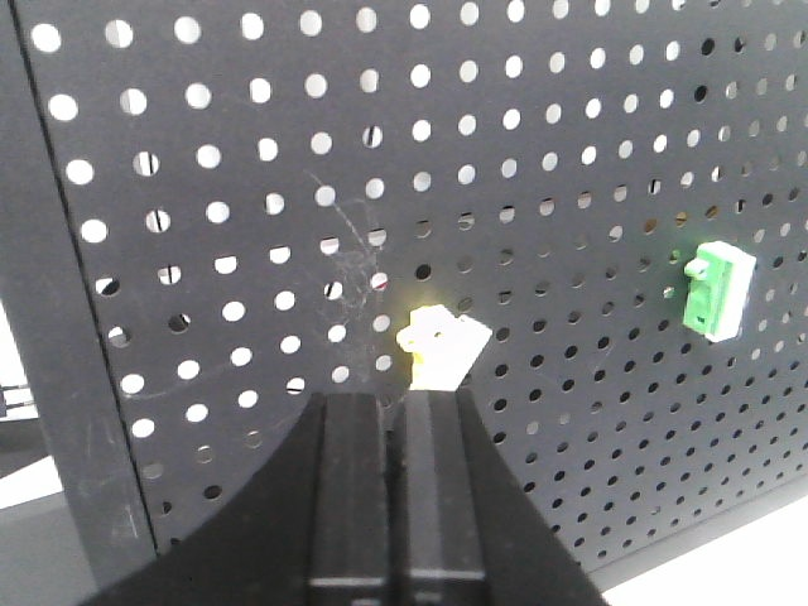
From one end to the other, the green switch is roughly 39 millimetres.
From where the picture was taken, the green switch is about 244 millimetres away.
